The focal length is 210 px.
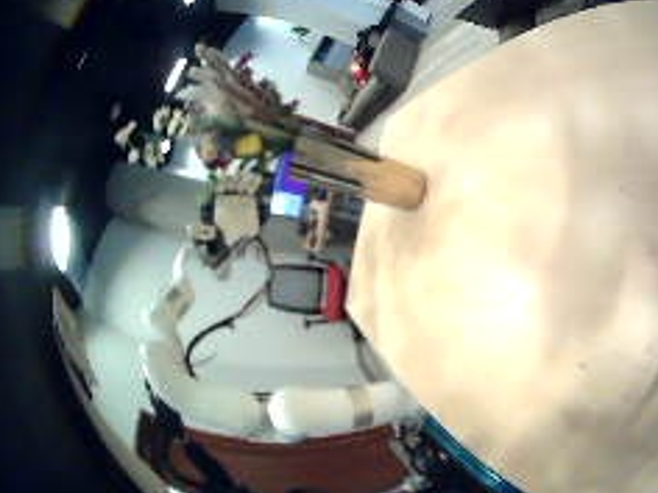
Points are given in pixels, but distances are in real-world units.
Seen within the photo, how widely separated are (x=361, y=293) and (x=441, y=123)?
505 mm

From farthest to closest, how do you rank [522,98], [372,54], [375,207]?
[372,54]
[375,207]
[522,98]

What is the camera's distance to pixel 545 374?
0.396 ft

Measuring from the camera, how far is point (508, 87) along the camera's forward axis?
0.192 meters

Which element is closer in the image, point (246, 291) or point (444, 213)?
point (444, 213)

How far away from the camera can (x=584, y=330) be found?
89 mm

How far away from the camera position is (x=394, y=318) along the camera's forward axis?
1.416ft

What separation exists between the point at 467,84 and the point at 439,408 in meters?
0.628

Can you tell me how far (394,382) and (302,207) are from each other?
6.585ft

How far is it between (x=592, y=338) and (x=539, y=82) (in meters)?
0.355

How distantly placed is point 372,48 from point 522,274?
134.50 inches

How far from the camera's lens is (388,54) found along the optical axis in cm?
189.6

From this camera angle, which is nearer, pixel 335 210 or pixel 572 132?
pixel 572 132

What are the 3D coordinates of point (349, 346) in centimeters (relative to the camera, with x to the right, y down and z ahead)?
(17.1, 113.0, 230.3)

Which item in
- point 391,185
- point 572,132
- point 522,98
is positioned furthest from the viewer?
point 391,185

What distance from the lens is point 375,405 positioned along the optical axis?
15.21 inches

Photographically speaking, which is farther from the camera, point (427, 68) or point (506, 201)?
point (427, 68)

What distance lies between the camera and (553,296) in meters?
0.129

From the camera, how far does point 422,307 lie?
1.136 feet

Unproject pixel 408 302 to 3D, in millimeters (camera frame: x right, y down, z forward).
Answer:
(150, 114, 390)

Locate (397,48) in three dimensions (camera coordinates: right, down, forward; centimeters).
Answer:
(58.7, -250.0, 189.3)

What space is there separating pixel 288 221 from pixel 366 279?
2186 millimetres

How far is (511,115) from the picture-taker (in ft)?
0.624
